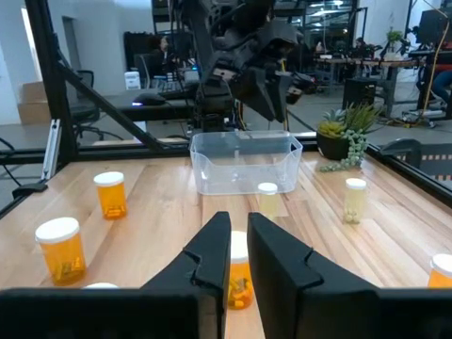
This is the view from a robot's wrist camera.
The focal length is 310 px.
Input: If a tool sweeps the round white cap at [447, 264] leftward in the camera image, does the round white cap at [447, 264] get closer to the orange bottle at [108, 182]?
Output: Yes.
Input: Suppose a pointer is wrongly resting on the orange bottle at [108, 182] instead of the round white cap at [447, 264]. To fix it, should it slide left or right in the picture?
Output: Right.
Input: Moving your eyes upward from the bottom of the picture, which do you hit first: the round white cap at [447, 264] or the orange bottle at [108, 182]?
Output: The round white cap.
